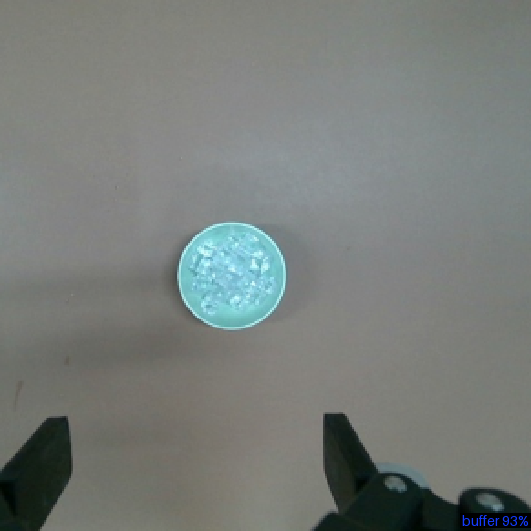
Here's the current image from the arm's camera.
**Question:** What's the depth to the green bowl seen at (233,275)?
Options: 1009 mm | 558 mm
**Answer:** 558 mm

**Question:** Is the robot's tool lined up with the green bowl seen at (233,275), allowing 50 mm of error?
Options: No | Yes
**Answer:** Yes

